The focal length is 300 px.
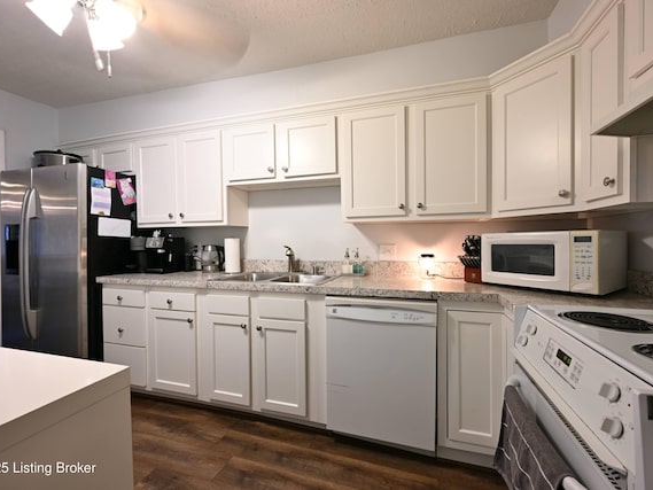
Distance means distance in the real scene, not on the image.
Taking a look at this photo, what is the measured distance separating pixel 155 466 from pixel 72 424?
1403 millimetres

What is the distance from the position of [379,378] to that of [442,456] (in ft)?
1.79

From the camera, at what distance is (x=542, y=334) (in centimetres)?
94

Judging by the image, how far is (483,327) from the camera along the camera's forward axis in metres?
1.50

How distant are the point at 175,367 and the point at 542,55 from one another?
2931 mm

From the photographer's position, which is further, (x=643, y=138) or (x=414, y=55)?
(x=414, y=55)

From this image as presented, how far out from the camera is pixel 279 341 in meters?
1.88

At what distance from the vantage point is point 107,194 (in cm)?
243

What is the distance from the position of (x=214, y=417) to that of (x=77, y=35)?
2746 millimetres

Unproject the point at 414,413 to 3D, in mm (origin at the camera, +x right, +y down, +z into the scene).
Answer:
(479, 912, 1592)

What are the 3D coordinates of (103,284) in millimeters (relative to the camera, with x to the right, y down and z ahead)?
(-1708, 301, 2328)

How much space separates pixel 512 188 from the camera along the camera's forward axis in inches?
65.1

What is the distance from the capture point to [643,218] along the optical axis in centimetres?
139

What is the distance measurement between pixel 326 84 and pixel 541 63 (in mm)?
1448

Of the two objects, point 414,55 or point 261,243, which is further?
point 261,243

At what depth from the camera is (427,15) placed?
1857 mm

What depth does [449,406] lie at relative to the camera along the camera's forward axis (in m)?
1.57

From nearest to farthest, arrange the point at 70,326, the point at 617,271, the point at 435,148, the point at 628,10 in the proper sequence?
1. the point at 628,10
2. the point at 617,271
3. the point at 435,148
4. the point at 70,326

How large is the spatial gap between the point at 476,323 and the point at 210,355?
5.57 ft

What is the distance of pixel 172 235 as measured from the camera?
2881 mm

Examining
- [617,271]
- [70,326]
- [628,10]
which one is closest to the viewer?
[628,10]

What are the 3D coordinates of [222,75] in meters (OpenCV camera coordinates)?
(-0.89, -1.45, 2.57)

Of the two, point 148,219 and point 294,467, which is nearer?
point 294,467
